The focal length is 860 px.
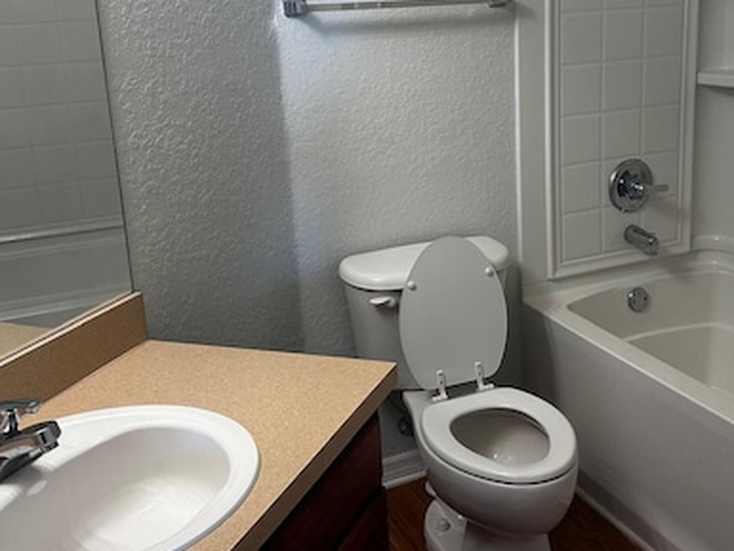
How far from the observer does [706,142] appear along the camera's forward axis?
2657mm

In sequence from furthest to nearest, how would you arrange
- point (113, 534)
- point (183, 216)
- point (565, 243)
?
point (565, 243), point (183, 216), point (113, 534)

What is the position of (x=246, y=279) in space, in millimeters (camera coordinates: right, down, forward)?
(-292, 7, 2154)

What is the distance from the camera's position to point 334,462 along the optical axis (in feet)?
4.43

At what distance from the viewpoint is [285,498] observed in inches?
46.6

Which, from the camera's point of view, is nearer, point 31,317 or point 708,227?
point 31,317

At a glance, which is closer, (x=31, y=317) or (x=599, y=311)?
(x=31, y=317)

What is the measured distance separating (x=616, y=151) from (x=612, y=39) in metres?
0.34

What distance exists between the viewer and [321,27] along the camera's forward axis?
2122 millimetres

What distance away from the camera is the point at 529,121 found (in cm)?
239

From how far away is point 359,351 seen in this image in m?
2.30

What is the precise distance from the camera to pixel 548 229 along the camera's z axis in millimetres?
2523

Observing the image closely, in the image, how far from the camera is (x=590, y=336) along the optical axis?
2.28m

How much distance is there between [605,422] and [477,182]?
29.2 inches

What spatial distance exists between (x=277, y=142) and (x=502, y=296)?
27.7 inches

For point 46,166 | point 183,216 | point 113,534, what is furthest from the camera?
point 183,216

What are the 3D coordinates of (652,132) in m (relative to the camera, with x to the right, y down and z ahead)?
(0.89, -0.44, 2.57)

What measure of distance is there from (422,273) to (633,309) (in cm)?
87

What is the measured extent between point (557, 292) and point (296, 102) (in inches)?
39.4

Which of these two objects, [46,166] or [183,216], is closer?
[46,166]

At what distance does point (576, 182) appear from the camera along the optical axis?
8.26ft

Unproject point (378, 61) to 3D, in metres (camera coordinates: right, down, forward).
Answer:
(0.03, -0.56, 2.20)

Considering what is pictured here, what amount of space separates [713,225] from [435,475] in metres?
1.38
